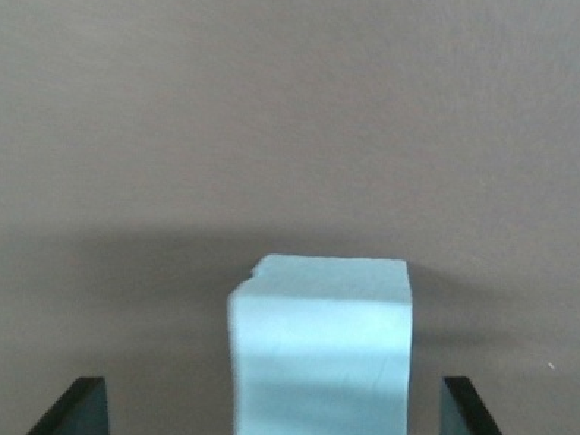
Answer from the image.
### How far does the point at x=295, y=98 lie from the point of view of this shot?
about 229 mm

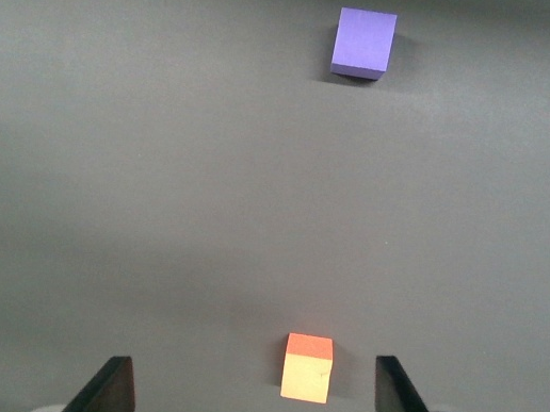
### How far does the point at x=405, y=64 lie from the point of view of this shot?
about 511 mm

